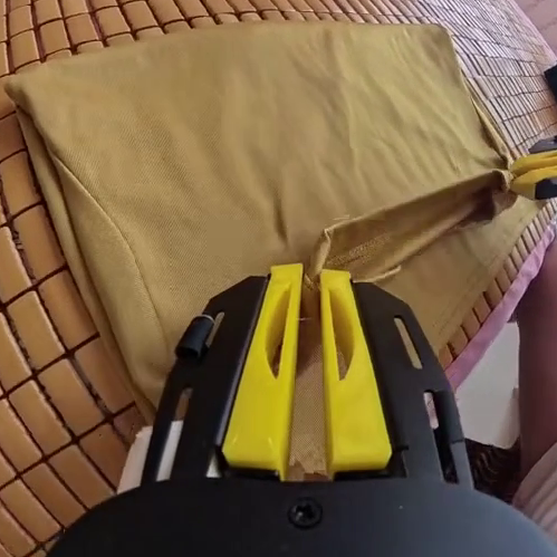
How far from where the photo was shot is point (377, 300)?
100mm

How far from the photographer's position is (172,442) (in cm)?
6.6

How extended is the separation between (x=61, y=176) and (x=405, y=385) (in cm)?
17.2

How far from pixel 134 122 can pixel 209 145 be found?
46 millimetres

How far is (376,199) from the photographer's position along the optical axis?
0.20m

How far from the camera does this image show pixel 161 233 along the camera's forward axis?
15.4cm

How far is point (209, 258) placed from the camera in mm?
160

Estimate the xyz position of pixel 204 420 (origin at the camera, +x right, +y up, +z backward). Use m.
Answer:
(-0.018, -0.033, -0.069)

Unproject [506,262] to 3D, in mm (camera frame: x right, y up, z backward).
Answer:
(217, 14, -250)

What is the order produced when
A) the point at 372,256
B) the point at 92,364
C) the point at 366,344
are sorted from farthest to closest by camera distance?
the point at 372,256, the point at 92,364, the point at 366,344

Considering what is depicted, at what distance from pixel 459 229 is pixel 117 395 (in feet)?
0.86

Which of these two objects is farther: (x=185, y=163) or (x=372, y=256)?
(x=372, y=256)

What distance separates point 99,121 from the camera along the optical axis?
0.490 ft

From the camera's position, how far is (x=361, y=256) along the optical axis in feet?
0.64

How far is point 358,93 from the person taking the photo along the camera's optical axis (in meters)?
0.22

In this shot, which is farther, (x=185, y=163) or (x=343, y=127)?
(x=343, y=127)

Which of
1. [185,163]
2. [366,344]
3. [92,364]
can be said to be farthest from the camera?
[185,163]

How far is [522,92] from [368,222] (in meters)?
0.49

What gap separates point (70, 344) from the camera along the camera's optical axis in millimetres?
133

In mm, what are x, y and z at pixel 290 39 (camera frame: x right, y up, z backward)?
(5, 189, -207)

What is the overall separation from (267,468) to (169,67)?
21.6 cm

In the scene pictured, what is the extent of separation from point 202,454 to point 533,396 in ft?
1.29
